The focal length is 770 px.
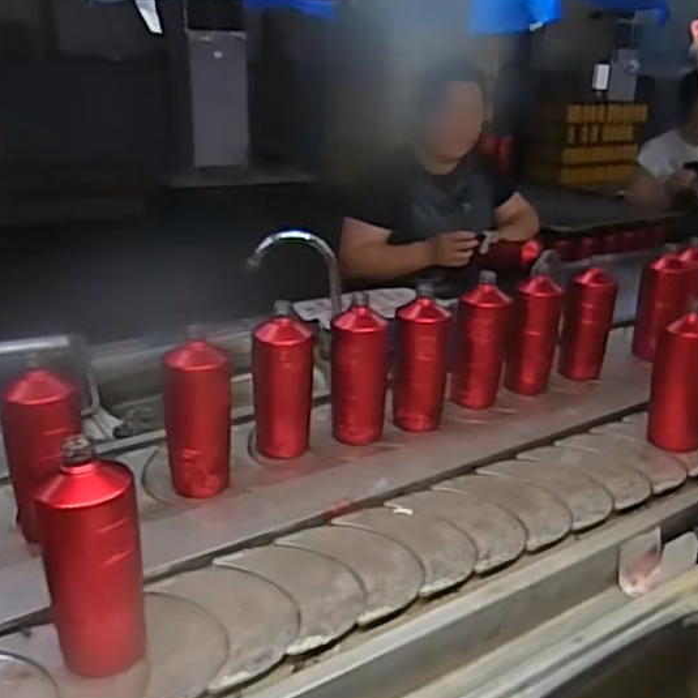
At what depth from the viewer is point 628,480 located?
1.012m

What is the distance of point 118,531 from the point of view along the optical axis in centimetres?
64.7

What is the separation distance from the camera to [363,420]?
43.20 inches

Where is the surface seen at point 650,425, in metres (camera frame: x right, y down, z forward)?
(0.439, 0.112, 1.108)

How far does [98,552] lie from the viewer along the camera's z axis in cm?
63.8

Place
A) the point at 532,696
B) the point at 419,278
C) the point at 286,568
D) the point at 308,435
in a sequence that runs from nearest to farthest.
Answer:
1. the point at 532,696
2. the point at 286,568
3. the point at 308,435
4. the point at 419,278

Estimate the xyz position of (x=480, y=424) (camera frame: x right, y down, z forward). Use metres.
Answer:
(0.198, 0.114, 1.145)

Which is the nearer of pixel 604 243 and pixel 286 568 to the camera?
pixel 286 568

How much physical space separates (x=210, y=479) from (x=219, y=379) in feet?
0.436

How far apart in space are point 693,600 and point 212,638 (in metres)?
0.508

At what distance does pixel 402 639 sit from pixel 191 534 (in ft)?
0.898

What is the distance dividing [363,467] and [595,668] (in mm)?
381

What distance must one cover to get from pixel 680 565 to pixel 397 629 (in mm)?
355

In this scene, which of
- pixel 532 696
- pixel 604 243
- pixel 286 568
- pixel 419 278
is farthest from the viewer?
pixel 604 243

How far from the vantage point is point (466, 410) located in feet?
3.989

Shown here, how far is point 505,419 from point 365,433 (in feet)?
0.746

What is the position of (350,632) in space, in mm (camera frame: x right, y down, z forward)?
(1, 271, 726)

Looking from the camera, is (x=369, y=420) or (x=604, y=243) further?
(x=604, y=243)

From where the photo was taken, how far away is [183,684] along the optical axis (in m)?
0.663

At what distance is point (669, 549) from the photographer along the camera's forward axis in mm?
865

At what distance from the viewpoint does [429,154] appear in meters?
1.985

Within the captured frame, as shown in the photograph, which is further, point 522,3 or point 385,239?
point 385,239

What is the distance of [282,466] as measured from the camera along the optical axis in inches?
41.71
